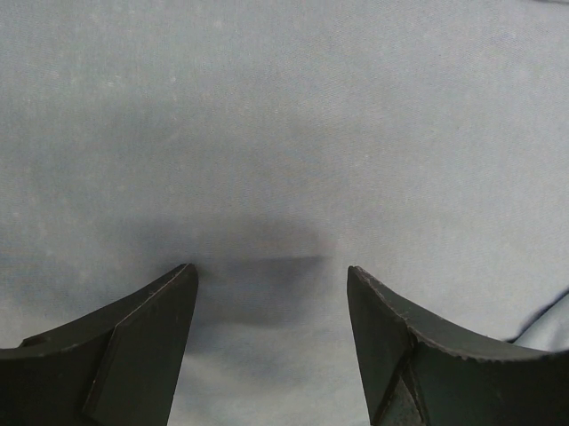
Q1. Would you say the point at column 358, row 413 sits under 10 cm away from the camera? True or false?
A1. False.

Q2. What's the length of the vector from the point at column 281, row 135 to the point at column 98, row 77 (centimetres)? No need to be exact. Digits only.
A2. 7

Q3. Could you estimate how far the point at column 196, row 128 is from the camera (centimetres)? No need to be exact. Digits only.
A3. 14

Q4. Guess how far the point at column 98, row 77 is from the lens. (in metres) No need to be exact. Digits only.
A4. 0.12

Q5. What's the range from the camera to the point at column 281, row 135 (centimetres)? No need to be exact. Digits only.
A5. 15

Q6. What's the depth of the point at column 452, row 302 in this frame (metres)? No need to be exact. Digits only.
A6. 0.19

